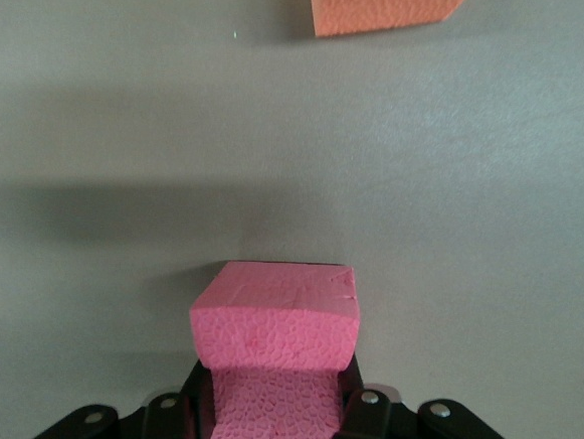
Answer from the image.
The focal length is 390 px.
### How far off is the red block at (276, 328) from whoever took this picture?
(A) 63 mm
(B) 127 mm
(B)

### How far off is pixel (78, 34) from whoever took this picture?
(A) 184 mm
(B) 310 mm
(A)

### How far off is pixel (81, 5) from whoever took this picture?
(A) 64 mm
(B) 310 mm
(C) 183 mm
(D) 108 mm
(C)

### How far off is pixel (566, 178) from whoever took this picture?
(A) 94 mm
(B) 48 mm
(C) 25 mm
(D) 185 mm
(D)

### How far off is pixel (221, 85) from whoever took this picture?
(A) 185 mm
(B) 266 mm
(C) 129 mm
(A)

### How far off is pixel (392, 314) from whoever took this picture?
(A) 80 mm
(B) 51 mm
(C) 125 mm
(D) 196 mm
(D)

